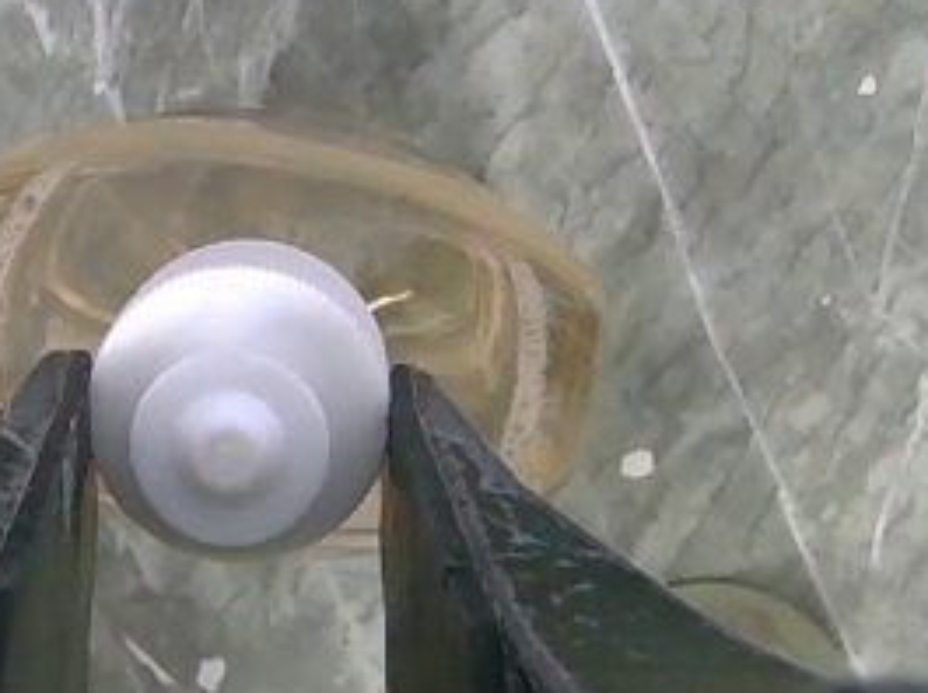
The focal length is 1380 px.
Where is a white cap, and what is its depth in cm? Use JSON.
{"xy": [246, 365], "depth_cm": 12.3}
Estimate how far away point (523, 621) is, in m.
0.081
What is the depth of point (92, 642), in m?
0.330
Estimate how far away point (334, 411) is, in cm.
12.7
